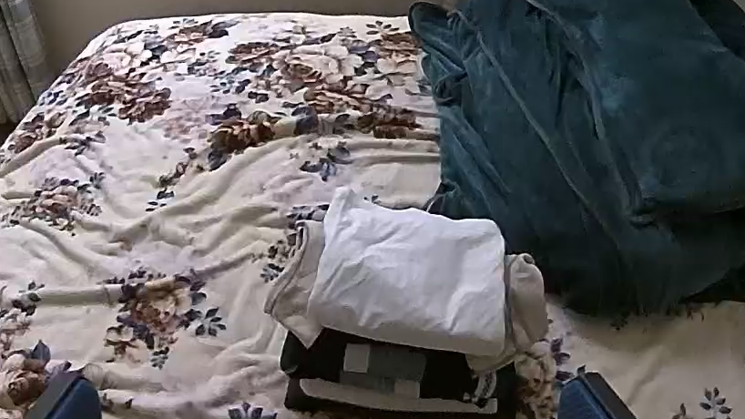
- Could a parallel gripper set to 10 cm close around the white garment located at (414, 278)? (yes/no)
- no
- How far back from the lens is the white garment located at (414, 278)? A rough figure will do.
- 64 cm
